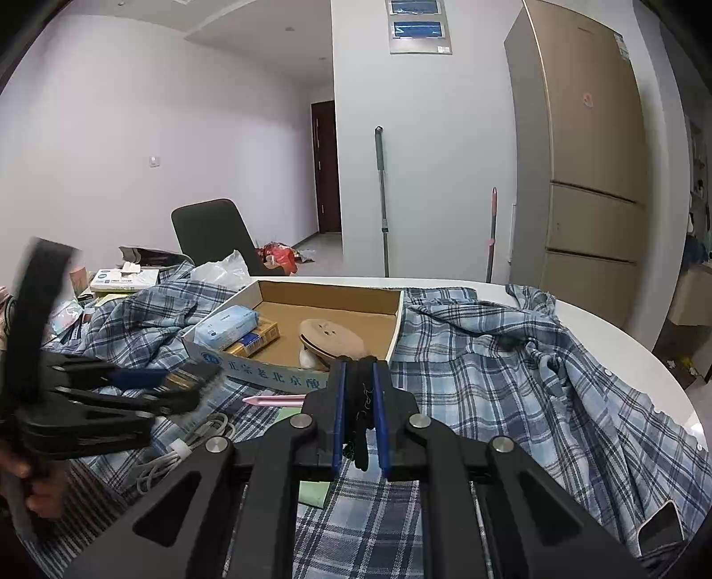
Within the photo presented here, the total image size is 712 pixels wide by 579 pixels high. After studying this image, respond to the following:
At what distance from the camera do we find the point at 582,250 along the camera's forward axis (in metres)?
0.76

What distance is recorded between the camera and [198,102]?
5.172 feet

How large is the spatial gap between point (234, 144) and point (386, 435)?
285.7 centimetres

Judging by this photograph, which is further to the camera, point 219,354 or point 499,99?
point 499,99

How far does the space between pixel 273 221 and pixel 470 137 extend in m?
2.51

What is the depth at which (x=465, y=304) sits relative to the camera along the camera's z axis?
0.36 m

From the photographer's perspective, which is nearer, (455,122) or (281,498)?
(281,498)

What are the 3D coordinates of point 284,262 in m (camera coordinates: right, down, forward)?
(-0.658, -0.332, 2.488)

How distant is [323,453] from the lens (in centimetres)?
6.9

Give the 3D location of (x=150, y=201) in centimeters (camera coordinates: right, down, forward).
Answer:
(-141.1, -66.3, 141.3)

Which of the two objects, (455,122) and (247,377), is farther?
(455,122)

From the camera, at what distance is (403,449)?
0.07 m

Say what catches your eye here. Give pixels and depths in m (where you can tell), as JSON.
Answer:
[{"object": "mop handle", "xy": [382, 187], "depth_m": 1.347}, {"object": "fridge", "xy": [588, 156]}, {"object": "black chair", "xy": [213, 231], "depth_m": 0.975}]

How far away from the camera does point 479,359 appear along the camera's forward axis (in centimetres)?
28.5

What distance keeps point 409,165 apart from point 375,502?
141.6 centimetres

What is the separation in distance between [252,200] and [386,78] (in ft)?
6.51

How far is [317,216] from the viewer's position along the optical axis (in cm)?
428.3

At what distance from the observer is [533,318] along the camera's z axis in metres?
0.27
